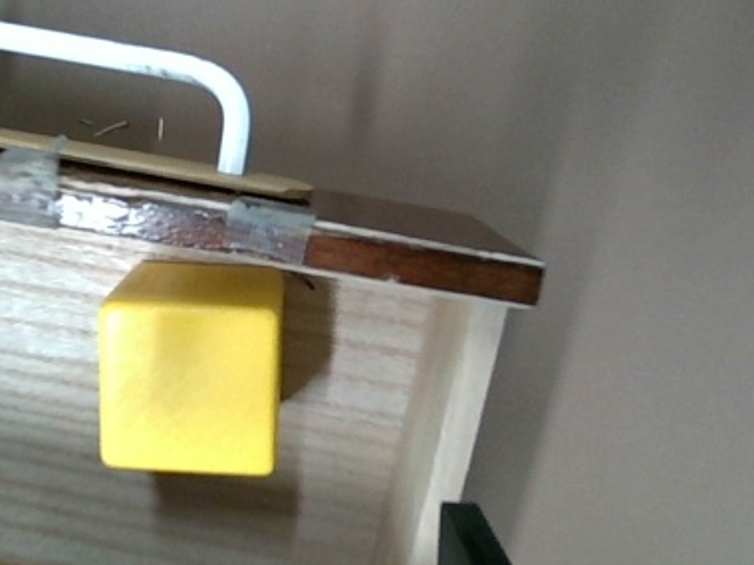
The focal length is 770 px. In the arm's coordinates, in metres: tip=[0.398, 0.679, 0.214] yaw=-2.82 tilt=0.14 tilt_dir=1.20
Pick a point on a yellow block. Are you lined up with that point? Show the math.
Yellow block: at (191, 365)
Where the gripper would land: (246, 416)
Error right in the picture: about -0.015 m
Error up in the picture: about 0.015 m
Picture right, in the arm's axes = (cos(yaw), sin(yaw)) = (cos(-2.82), sin(-2.82)) = (-0.949, -0.316)
Picture up, in the arm's axes = (-sin(yaw), cos(yaw)) = (0.316, -0.949)
Move = error right * picture right + error up * picture up = -0.015 * (-0.949, -0.316) + 0.015 * (0.316, -0.949) = (0.019, -0.009) m
Target = tip + move = (0.398, 0.679) + (0.019, -0.009) = (0.417, 0.670) m
Length of the move = sqrt(0.019^2 + (-0.009)^2) = 0.021 m
Lined up (within 0.02 m)? 0.021 >= 0.02, so no
